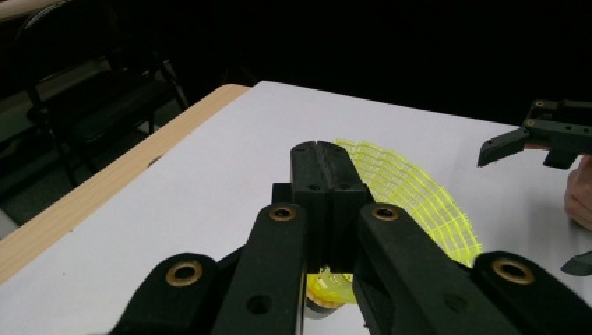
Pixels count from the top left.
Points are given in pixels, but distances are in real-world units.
How distant is pixel (x=226, y=176) from pixel (x=46, y=296)? Reply in plain English.
Answer: They're about 0.216m apart.
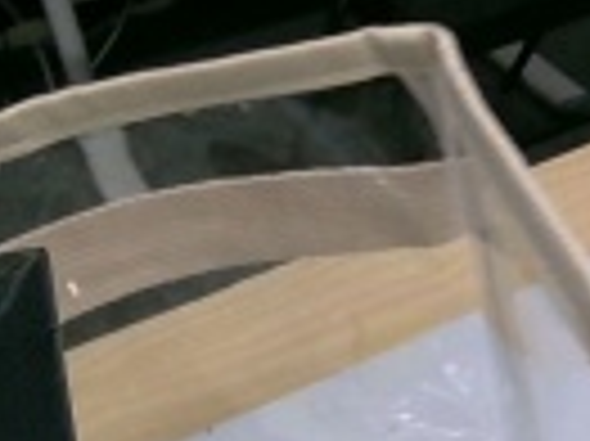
How distant is pixel (x=317, y=290) from pixel (x=340, y=420)? Reply in plain English.
Answer: They're about 0.091m apart.
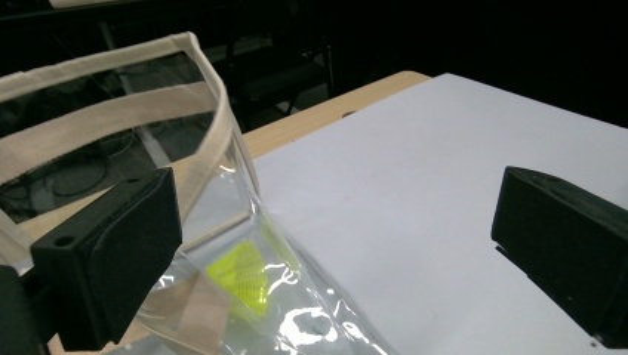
How distant is pixel (x=393, y=179) from pixel (x=304, y=292)? Reply in plain English.
Answer: They're about 0.192m apart.
